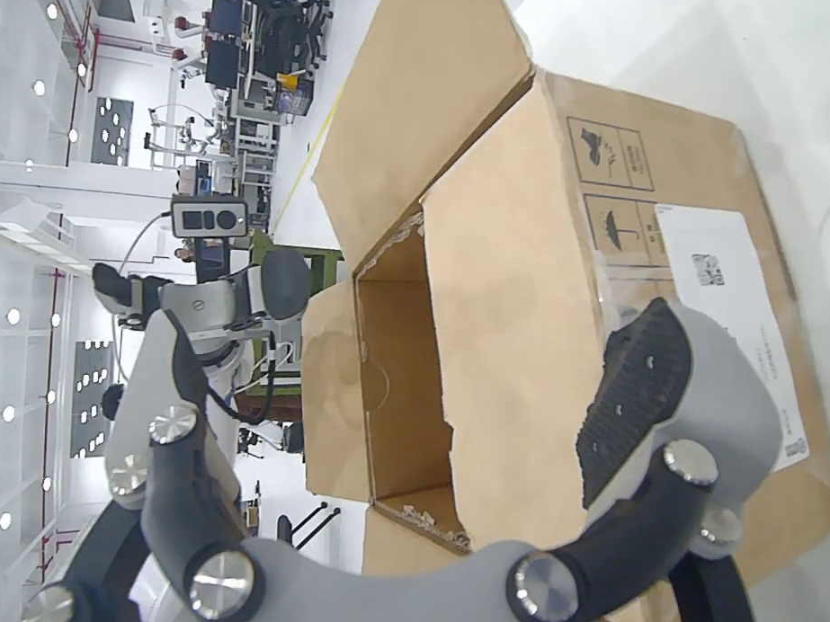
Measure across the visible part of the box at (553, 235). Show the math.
True size: about 33.4 cm
Edge pixels: (335, 228), (776, 243)
Apparent size = sqrt((776 - 335)^2 + (243 - 228)^2) = 441 px
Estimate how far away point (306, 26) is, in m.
4.00
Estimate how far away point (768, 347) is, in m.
0.20
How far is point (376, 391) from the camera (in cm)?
40.9
